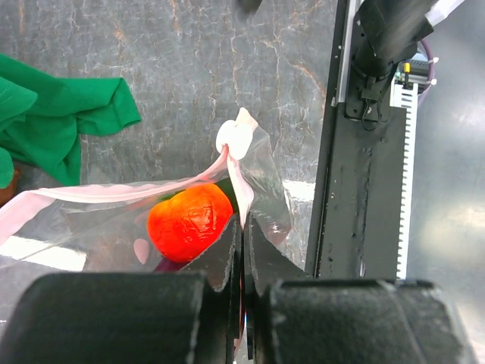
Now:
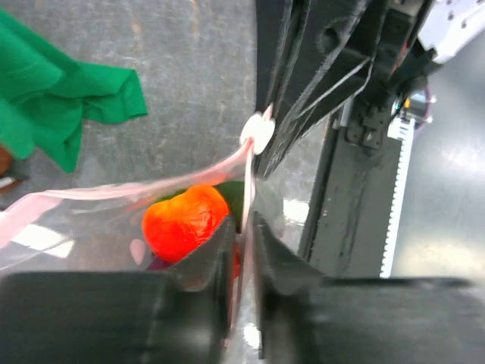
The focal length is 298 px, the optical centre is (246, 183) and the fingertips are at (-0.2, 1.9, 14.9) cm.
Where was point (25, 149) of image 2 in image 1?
[6, 177]
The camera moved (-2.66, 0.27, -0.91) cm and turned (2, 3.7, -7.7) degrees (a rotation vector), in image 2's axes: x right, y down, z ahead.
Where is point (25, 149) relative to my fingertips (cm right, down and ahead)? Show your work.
Same point in image 1: (6, 177)
Lens distortion: small
Without the rotation = (6, 177) rotated by (-2, -3.7, 7.7) degrees = (-24, 152)
Shift in x = -24 − 25 = -49 px
Pixels from centre = -24 − 246 = -270 px
Depth = (focal length × move right − pixels from centre × move ahead) ÷ shift = (298 × (-2.66) − (-270) × (-0.91)) ÷ (-49) = (-792.68 − 245.7) ÷ (-49) = -1038.38 ÷ (-49) = 21.2 cm
Right of the camera ≈ -16.0 cm
Down from the camera ≈ -2.4 cm
Offset = (right, down, depth) − fingertips = (-16.0, -2.4, 21.2) − (-0.2, 1.9, 14.9) = (-15.8, -4.3, 6.3) cm
Between the fingers? no
